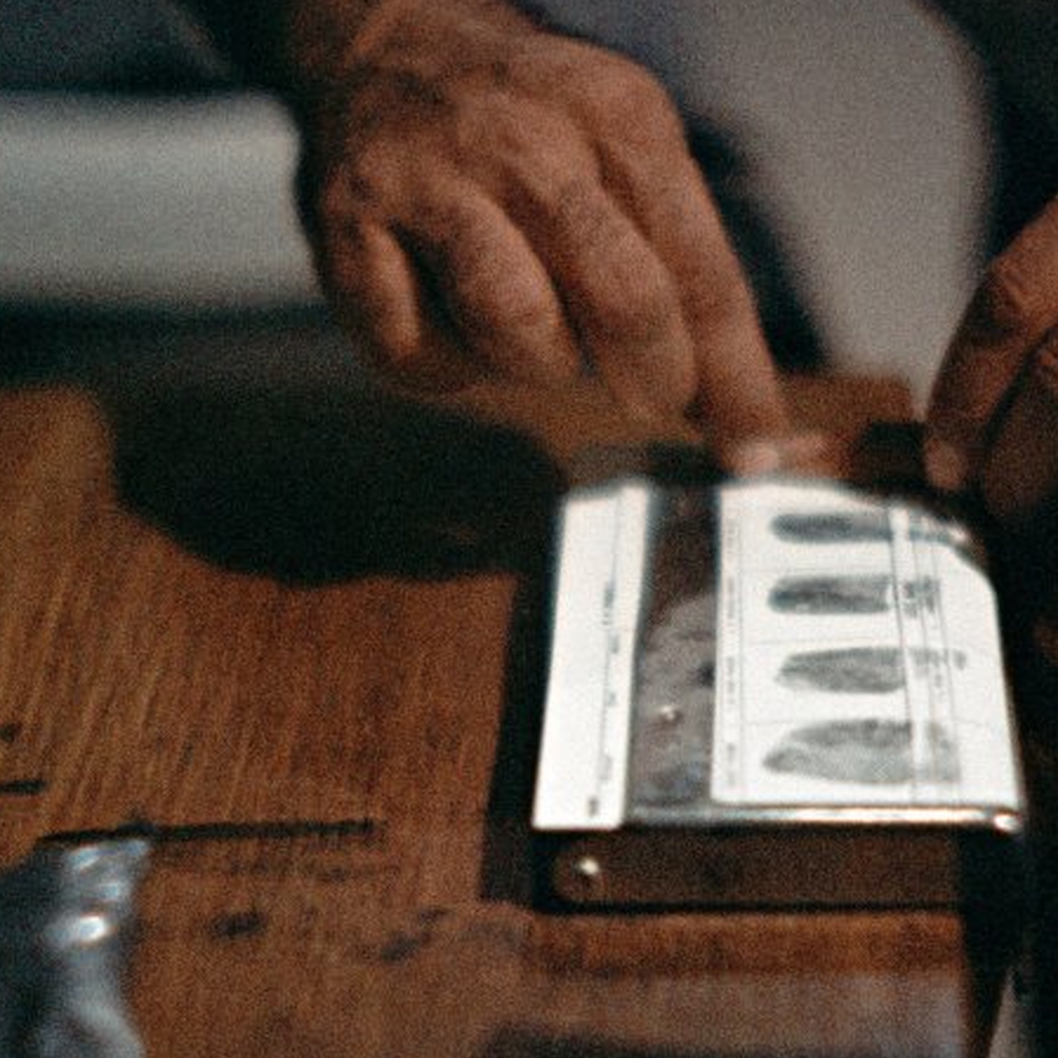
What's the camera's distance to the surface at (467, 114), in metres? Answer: about 0.728 meters
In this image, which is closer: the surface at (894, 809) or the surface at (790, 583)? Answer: the surface at (894, 809)
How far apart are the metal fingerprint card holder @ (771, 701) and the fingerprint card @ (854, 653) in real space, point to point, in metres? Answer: about 0.033 meters
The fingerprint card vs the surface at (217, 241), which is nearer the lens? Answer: the fingerprint card
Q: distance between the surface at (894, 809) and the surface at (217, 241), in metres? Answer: about 0.445 meters
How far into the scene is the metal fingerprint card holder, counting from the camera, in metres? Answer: about 0.605 meters
